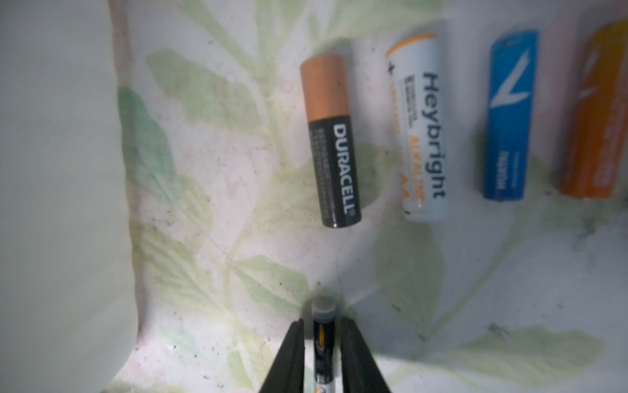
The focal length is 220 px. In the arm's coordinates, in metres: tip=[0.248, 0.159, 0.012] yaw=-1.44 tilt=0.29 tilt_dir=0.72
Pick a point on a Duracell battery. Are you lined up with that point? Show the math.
Duracell battery: pixel (343, 186)
Where the gripper would land: (316, 327)
Error right in the picture ≈ 0.010 m
Error up in the picture ≈ 0.060 m
Picture right, in the arm's axes = (cos(yaw), sin(yaw)) = (cos(-1.44), sin(-1.44)) = (0.130, -0.991)
Picture up, in the arm's axes = (-sin(yaw), cos(yaw)) = (0.991, 0.130)
Move = error right × picture right + error up × picture up = 0.010 × (0.130, -0.991) + 0.060 × (0.991, 0.130) = (0.061, -0.002) m
Target = tip + move = (0.248, 0.159) + (0.061, -0.002) = (0.309, 0.157) m
Length of the move = √(0.061² + (-0.002)²) = 0.061 m
Lined up (within 0.02 m)? 0.061 ≥ 0.02, so no
